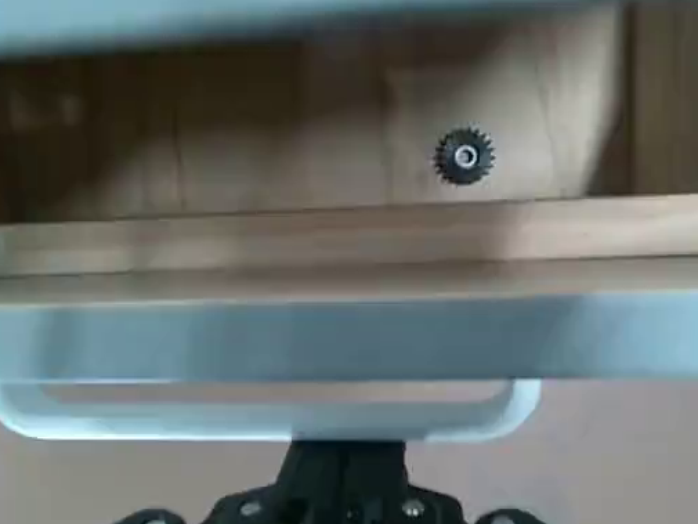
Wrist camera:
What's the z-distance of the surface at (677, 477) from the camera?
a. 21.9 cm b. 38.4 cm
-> b.
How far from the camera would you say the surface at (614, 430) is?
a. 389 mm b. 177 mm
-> a.
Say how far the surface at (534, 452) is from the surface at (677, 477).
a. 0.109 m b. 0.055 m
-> a.
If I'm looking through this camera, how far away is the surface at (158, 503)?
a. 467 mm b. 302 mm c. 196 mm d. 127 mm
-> a.
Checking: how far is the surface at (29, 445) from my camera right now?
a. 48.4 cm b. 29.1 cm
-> a.
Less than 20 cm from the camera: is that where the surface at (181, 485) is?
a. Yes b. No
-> b.
